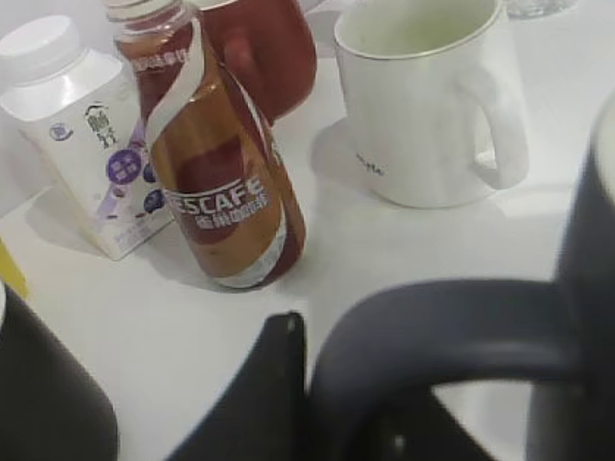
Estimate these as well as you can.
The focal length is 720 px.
Estimate the camera's range to the small white bottle seen at (82, 143). A rough figure will do.

361 mm

ok so the red mug seen at (256, 30) and the white mug seen at (433, 88), which one is further away from the camera in this shot

The red mug

Find the depth of the point at (297, 109). A rough figure will do.

476 mm

Camera-to-brown Nescafe bottle seen at (206, 149) range? A rough figure will do.

305 mm

the point at (144, 395) further than 700 mm from cam
(Y/N)

N

Give me the range from the camera to the point at (71, 298). A rough figure will do.

389 mm

